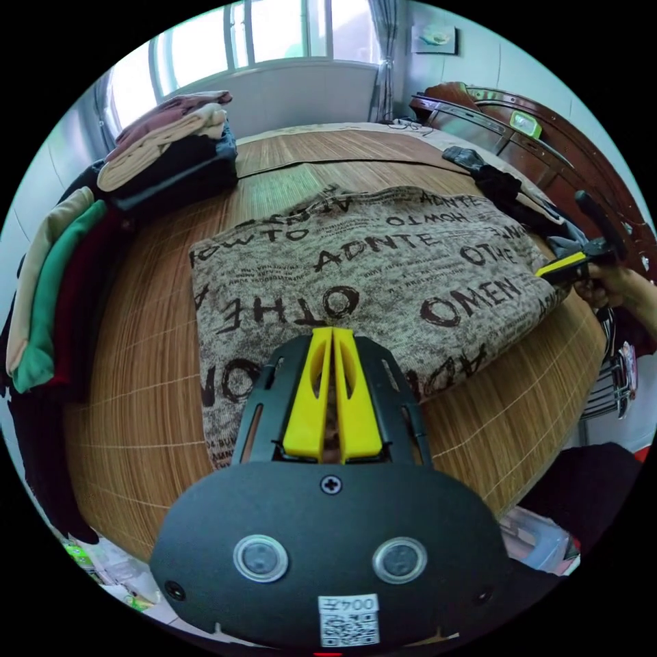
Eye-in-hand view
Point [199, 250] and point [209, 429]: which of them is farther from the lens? Point [199, 250]
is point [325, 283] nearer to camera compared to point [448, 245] Yes
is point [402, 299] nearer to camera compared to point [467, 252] Yes
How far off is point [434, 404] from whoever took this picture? About 0.160 metres
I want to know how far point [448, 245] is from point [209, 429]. About 0.344 metres
